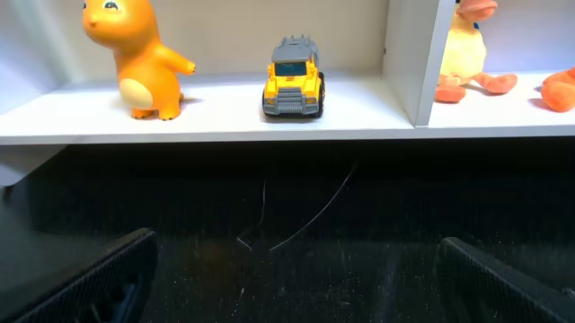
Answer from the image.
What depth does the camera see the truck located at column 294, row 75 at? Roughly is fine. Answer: 29 cm.
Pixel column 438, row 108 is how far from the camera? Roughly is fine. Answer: Roughly 31 cm from the viewpoint.
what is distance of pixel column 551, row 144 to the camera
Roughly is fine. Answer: Depth: 40 cm.
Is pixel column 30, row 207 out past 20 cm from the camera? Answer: yes
